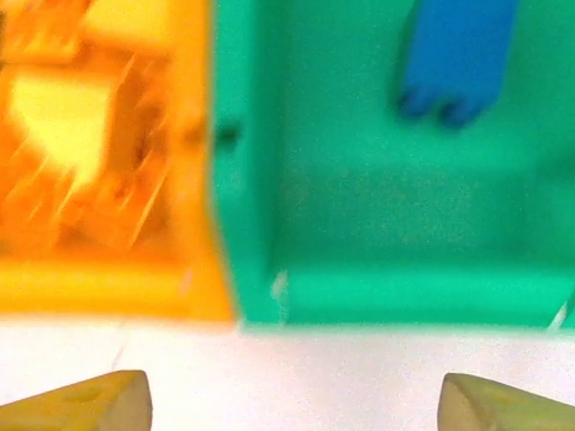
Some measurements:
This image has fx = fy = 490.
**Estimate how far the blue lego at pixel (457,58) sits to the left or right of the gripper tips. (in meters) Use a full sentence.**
Relative to the jaws, the side-to-side position of the blue lego at pixel (457,58) is 0.054 m right.

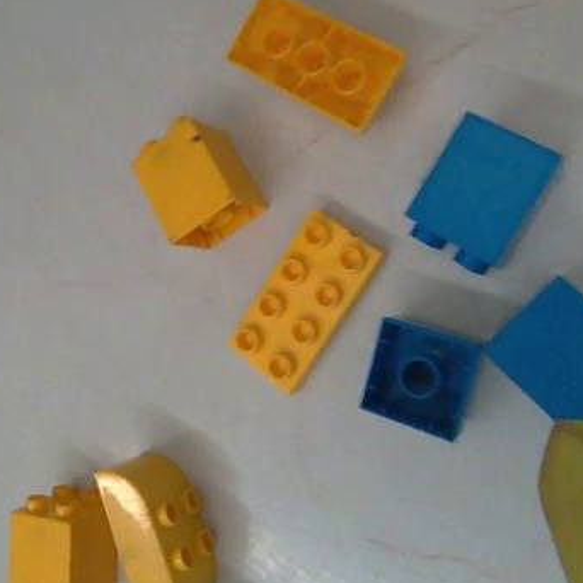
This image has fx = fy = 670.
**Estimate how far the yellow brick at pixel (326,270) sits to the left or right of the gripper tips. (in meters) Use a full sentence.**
Relative to the jaws, the side-to-side position of the yellow brick at pixel (326,270) is 0.037 m right.

